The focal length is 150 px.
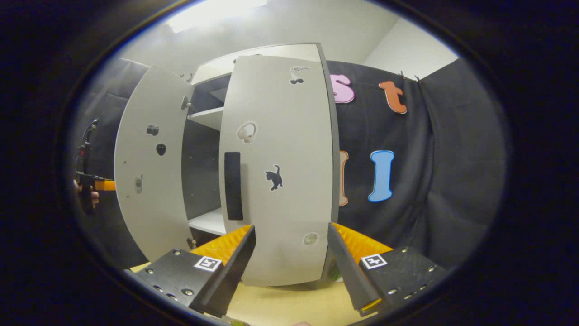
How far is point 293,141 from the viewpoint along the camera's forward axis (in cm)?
33.4

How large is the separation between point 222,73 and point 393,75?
3.464ft

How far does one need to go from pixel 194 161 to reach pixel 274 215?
0.407m

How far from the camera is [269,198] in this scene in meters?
0.337

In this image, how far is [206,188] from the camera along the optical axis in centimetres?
57.0

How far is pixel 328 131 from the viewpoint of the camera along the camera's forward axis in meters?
0.335

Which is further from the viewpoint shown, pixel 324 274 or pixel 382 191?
pixel 382 191

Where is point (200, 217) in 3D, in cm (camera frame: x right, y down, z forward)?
(-36.8, 23.7, 48.2)

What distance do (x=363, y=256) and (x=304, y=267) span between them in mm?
389

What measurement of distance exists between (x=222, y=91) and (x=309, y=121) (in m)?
0.468

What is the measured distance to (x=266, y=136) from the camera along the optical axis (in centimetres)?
33.0

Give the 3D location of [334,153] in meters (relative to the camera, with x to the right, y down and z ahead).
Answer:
(0.108, -0.037, 0.334)

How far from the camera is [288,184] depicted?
33.7cm

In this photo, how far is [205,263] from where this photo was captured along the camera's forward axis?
0.200 ft

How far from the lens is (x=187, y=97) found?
0.390 m

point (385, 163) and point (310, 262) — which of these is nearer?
point (310, 262)

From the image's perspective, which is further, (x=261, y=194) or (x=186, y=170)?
(x=186, y=170)

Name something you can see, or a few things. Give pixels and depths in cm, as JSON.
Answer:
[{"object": "cabinet", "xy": [206, 117], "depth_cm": 45.0}]
